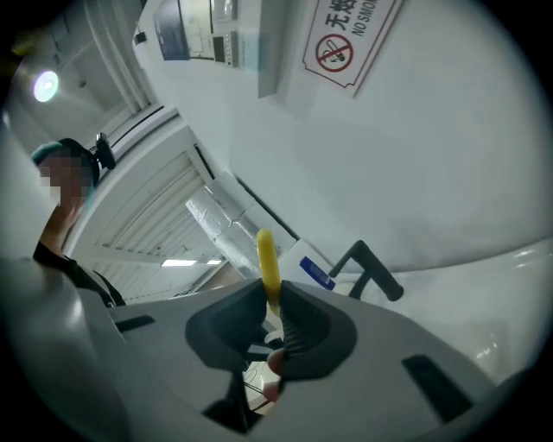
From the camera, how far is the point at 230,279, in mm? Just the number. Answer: 4889
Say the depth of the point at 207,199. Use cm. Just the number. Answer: 78.3
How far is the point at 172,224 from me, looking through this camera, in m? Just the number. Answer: 2.096
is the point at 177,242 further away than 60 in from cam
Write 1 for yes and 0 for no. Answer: 1
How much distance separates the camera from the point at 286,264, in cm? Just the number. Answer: 62.5
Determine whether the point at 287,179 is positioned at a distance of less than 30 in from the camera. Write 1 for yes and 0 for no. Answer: 1
